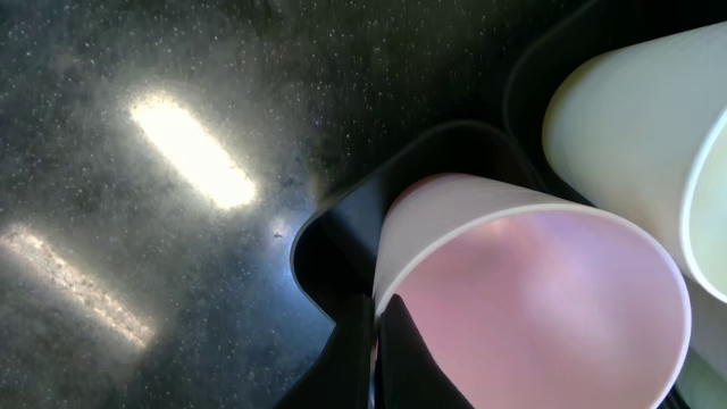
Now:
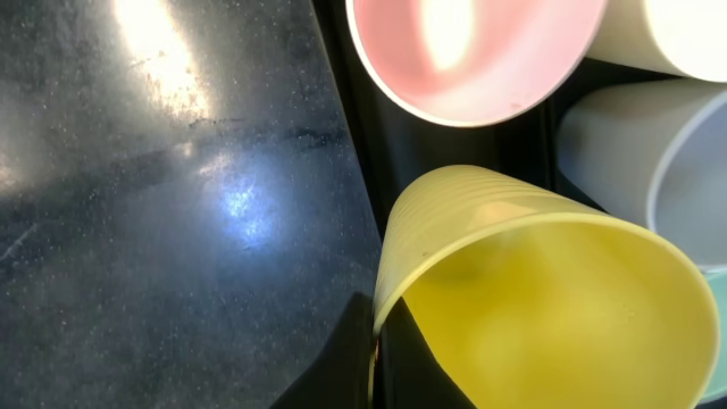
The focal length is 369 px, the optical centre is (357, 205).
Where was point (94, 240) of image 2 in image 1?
out of view
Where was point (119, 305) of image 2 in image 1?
out of view
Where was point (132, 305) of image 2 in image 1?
out of view
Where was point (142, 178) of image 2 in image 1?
out of view
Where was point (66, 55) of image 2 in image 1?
[111, 355]
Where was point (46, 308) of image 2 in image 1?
out of view
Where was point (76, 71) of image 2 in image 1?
[124, 363]
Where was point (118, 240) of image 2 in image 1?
out of view
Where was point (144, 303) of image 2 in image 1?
out of view
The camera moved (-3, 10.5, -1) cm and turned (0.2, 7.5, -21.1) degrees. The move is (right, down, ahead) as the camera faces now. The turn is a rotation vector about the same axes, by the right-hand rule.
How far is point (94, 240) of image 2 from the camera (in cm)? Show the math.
Match in image 1: out of view, so can't triangulate
Depth ≈ 22.5 cm
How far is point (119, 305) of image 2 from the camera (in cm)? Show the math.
Match in image 1: out of view, so can't triangulate
Depth ≈ 23.7 cm
